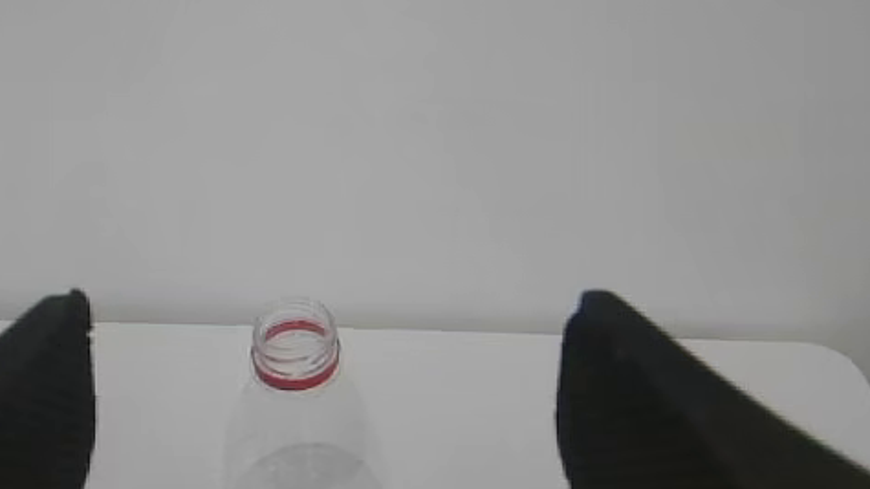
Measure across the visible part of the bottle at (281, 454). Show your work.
Real span ≈ 5.6 cm
Opposite edges: (226, 454), (374, 454)
Span in the image = 374 − 226 = 148 px
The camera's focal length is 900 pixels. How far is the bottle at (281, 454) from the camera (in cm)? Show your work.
Depth = focal length × real span / span in the image = 900 × 5.6 / 148 = 34.1 cm
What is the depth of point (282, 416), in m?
0.314
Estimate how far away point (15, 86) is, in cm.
55.3
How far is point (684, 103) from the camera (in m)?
0.525
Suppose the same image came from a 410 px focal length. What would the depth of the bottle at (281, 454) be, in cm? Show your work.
Depth = focal length × real span / span in the image = 410 × 5.6 / 148 = 15.5 cm
